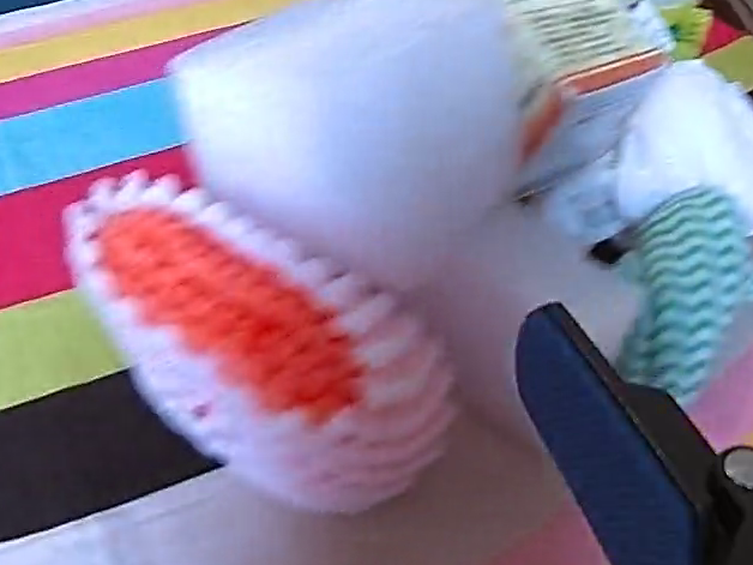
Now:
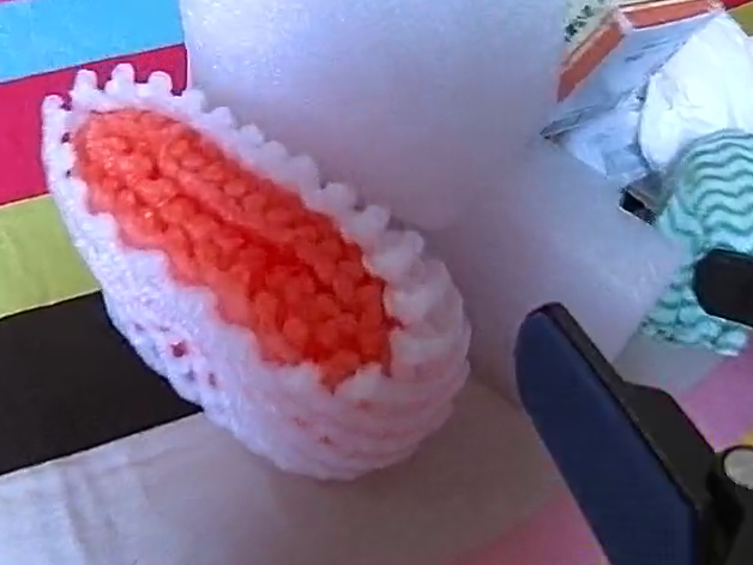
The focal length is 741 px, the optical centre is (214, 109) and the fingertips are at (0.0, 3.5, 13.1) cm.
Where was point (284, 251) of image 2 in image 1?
[271, 319]
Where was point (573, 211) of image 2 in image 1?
[543, 267]
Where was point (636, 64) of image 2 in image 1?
[592, 124]
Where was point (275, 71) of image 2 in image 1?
[260, 169]
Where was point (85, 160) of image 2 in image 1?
[106, 254]
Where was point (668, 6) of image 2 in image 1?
[611, 70]
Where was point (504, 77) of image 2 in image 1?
[458, 158]
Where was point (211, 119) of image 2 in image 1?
[209, 213]
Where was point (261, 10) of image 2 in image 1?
[246, 118]
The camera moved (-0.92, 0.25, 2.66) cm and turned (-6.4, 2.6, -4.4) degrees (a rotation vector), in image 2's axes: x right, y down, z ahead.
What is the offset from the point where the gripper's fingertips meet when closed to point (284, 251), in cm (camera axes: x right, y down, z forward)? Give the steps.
Same point in image 1: (271, 319)
Lens distortion: small
With the camera's turn undone = (271, 319) rotated by (6.4, -2.6, 4.4) degrees = (224, 234)
Shift in x = 224 − 284 = -60 px
Pixels from centre = 224 − 214 = 10 px
Depth = (focal length × move right − pixels from centre × move ahead) ÷ shift = (741 × (-0.92) − 10 × 2.66) ÷ (-60) = (-681.72 − 26.6) ÷ (-60) = -708.32 ÷ (-60) = 11.8 cm
Right of the camera = (x − centre x) × depth ÷ focal length = (284 − 214) × 11.8 ÷ 741 = 1.1 cm
Down from the camera = (y − centre y) × depth ÷ focal length = (251 − 109) × 11.8 ÷ 741 = 2.3 cm
From the fingertips = (right, down, depth) − fingertips = (1.1, 2.3, 11.8) − (0.0, 3.5, 13.1) = (1.1, -1.2, -1.3) cm
Between the fingers? maybe
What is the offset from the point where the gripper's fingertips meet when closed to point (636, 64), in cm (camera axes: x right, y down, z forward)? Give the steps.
Same point in image 1: (592, 124)
Lens distortion: too large to triangulate
Estimated depth ≈ 16.4 cm
Right of the camera ≈ 10.6 cm
Down from the camera ≈ -1.1 cm
From the fingertips = (right, down, depth) − fingertips = (10.6, -1.1, 16.4) − (0.0, 3.5, 13.1) = (10.6, -4.6, 3.3) cm
Between the fingers? no
